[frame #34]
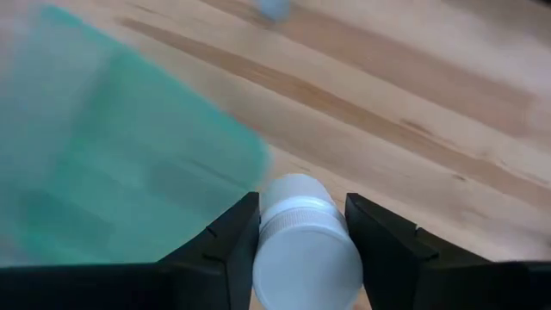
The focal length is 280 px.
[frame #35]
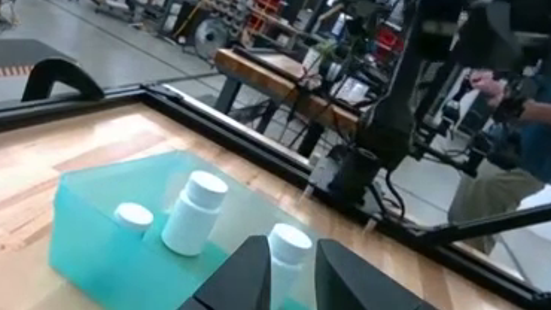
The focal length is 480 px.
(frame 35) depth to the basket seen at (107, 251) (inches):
12.6
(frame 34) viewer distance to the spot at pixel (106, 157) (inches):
10.4
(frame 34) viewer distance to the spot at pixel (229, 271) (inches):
2.5
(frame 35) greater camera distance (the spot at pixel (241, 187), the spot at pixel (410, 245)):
spot at pixel (410, 245)
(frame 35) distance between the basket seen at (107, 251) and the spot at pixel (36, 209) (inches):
4.7
